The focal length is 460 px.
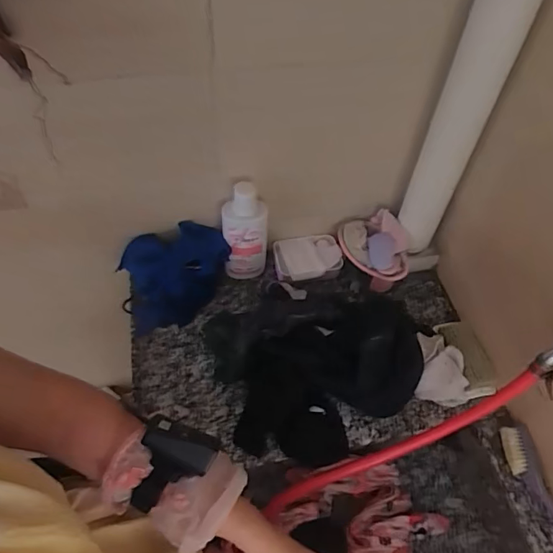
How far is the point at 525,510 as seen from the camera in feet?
2.23

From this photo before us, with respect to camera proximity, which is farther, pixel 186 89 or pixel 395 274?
pixel 395 274

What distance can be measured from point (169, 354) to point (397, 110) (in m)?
0.55

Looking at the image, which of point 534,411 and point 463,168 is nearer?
point 534,411

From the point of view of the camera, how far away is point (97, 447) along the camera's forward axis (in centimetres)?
43.7

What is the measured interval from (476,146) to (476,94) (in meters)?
0.09

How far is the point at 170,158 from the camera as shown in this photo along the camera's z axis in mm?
697

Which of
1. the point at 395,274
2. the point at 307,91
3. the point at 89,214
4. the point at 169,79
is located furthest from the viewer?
the point at 395,274

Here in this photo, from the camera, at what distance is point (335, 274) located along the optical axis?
902 mm

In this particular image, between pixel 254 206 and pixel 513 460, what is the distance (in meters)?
0.56

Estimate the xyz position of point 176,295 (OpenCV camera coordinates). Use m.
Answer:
(-0.175, 0.033, 0.812)

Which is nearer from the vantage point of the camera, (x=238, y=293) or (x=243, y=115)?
(x=243, y=115)

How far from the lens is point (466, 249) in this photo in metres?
0.88

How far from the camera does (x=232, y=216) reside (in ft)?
2.50

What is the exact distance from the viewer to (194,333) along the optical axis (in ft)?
2.68

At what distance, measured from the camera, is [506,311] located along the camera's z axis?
0.89m

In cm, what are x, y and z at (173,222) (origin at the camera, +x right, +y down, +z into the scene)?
(-17.9, -9.4, 80.6)

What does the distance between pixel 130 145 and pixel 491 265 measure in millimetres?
670

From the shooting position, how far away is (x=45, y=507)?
309 mm

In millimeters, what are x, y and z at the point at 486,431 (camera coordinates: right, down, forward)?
(338, 250, 745)

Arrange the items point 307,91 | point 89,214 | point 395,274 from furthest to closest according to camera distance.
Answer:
point 395,274 → point 89,214 → point 307,91

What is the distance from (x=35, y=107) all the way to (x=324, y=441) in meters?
0.60

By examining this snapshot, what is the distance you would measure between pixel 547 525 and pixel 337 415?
0.34m
